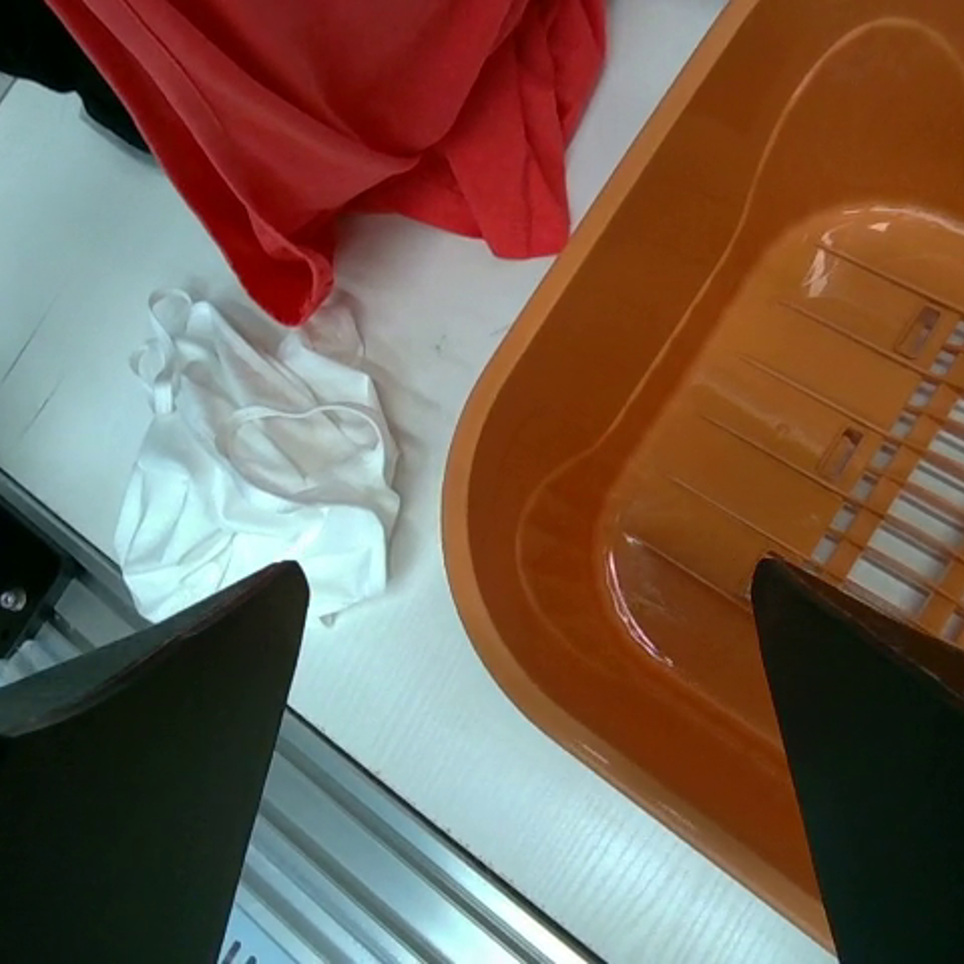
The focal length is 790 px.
<question>What is the depth gap between the gripper fingertips and the white garment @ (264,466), along the approach direction only?
(a) 16.8 cm (b) 26.6 cm</question>
<answer>(a)</answer>
<question>Along the gripper's axis, how far is the orange plastic tub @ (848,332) ahead of the jaws?
(a) 19.7 cm (b) 47.4 cm (c) 30.6 cm (d) 12.7 cm</question>
<answer>(a)</answer>
<question>Should the end effector go left or right so it's aligned with the orange plastic tub?
(a) left (b) right</question>
<answer>(b)</answer>
